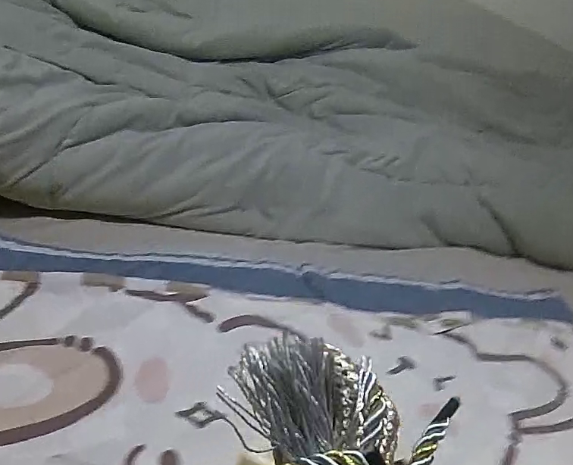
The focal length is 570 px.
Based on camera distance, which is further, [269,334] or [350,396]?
[269,334]

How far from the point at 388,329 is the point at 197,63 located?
573 millimetres

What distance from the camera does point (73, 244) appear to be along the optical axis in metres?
0.614

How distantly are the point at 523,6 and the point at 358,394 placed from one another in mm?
1398

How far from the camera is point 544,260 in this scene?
907 mm

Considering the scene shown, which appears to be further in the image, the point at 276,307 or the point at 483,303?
the point at 483,303

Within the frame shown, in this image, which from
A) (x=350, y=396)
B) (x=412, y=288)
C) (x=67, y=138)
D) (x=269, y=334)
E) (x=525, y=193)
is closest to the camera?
(x=350, y=396)

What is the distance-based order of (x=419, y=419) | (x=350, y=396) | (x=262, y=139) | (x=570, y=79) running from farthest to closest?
(x=570, y=79) > (x=262, y=139) > (x=419, y=419) > (x=350, y=396)

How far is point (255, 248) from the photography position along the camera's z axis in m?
0.705

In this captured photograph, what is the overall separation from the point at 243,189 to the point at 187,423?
37.7 cm

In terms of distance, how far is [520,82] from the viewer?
1.127 metres

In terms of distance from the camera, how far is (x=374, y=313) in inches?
23.64

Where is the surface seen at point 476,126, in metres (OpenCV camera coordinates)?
(0.358, -0.220, 1.053)

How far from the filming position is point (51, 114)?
0.621 metres

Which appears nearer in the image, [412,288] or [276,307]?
[276,307]

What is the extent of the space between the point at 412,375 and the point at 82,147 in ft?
1.500

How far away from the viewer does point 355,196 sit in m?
0.782

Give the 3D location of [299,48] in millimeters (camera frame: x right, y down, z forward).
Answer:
(17, -353, 1036)

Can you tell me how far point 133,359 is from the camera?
0.443 m

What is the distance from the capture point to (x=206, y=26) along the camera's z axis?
98.5cm

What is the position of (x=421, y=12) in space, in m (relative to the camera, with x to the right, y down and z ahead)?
(0.287, -0.520, 1.207)

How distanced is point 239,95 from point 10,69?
372mm

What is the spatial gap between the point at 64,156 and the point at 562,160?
92.7cm
